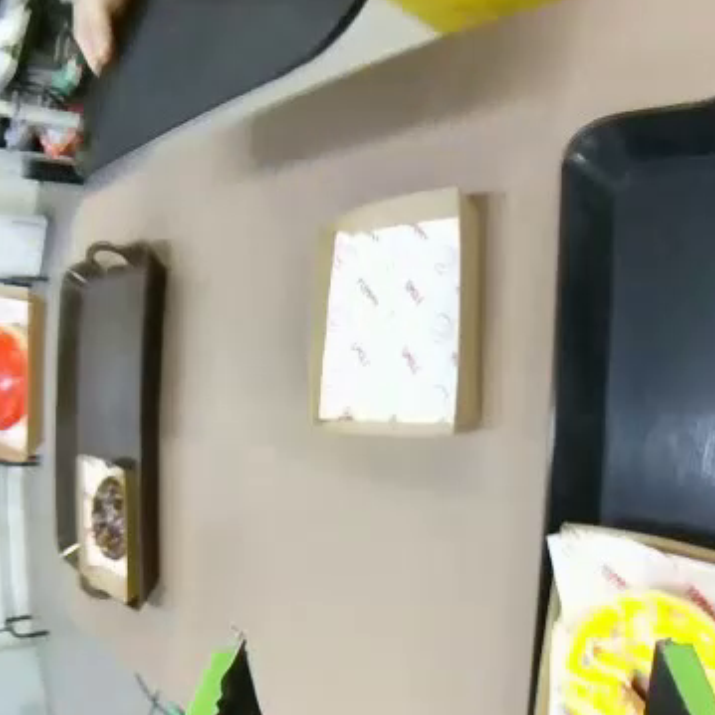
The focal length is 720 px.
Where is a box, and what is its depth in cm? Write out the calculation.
Location: (397, 361)
Endpoints: (396, 200), (396, 433)
Size in pixels = 433 − 200 = 233 px
Physical size ≈ 15.1 cm
Distance = focal length × physical size ÷ size in pixels = 720 × 15.1 ÷ 233 = 46.7 cm
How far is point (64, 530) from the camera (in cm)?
88.1
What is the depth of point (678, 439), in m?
0.337
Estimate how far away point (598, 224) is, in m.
0.351
